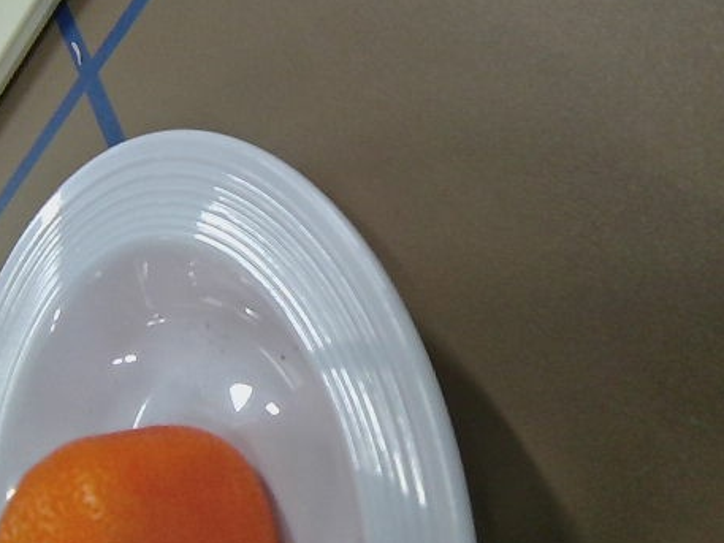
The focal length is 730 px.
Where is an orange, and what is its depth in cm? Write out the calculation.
Pixel: (149, 507)
Endpoints: (5, 508), (270, 508)
Size in pixels = 270 - 5 = 265 px
Real size ~ 6.1 cm
Distance from the camera = focal length * real size / size in pixels = 730 * 6.1 / 265 = 16.8 cm
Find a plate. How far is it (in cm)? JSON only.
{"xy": [187, 285], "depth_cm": 20.3}
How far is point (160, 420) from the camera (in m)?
0.216
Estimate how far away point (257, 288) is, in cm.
18.0
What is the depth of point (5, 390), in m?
0.240
